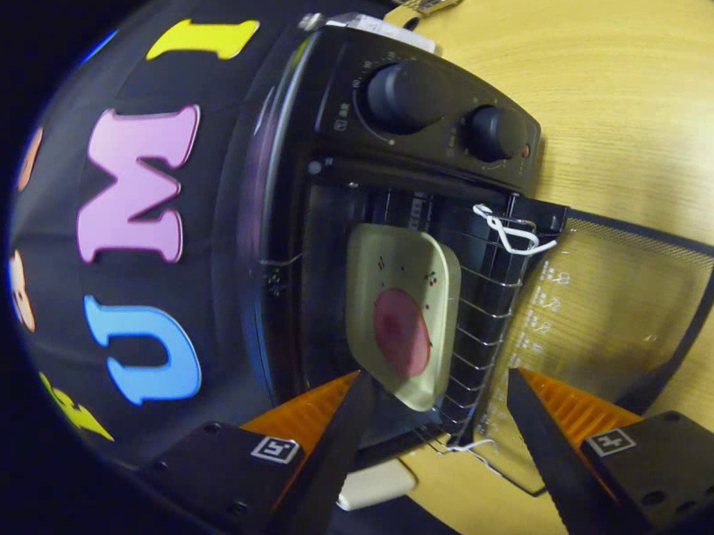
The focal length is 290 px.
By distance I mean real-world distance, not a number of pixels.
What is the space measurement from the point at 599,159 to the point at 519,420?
20.5 centimetres

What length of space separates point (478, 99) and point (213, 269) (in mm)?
623

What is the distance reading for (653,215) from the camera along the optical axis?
0.12m

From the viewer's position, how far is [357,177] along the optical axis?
0.12 meters

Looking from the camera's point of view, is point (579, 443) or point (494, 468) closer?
point (579, 443)

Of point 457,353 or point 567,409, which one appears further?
point 457,353

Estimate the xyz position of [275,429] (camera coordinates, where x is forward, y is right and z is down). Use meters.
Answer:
(0.094, -0.036, 0.070)

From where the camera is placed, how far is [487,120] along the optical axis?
0.411 feet

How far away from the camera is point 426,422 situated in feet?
0.82

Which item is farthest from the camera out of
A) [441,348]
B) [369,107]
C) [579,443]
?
[441,348]

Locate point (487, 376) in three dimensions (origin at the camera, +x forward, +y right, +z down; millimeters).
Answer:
(200, 97, 101)

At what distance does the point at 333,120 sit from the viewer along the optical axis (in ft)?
0.34

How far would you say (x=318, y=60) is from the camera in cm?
8.9

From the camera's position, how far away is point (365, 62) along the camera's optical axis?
0.311 ft

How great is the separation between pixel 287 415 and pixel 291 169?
0.366 feet

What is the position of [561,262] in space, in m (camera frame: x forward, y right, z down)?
(0.183, 0.151, -0.004)

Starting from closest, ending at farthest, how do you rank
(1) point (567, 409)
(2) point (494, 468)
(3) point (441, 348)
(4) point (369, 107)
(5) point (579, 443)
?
(5) point (579, 443) → (1) point (567, 409) → (4) point (369, 107) → (3) point (441, 348) → (2) point (494, 468)

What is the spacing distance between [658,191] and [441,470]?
18.64 inches

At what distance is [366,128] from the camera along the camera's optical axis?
0.11 m

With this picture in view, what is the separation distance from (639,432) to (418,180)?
15.7 cm

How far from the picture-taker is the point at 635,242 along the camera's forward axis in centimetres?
12.8

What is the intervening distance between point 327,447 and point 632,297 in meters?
0.21

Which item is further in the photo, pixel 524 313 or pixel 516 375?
pixel 524 313
